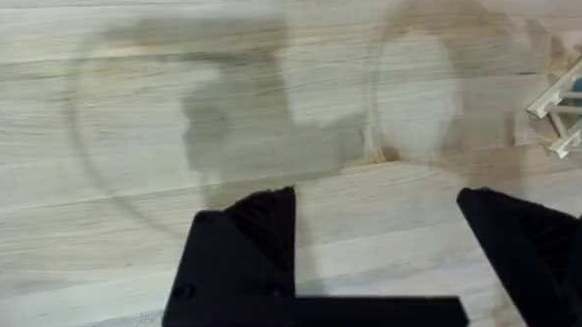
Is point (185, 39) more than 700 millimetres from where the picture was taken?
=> no
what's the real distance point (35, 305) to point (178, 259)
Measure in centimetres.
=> 15.2 centimetres
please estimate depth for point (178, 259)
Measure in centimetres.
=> 40.1 centimetres
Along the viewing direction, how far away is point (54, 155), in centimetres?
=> 35.6 centimetres
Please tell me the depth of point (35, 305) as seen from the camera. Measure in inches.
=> 15.0 inches
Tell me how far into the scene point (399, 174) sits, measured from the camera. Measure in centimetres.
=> 43.8 centimetres
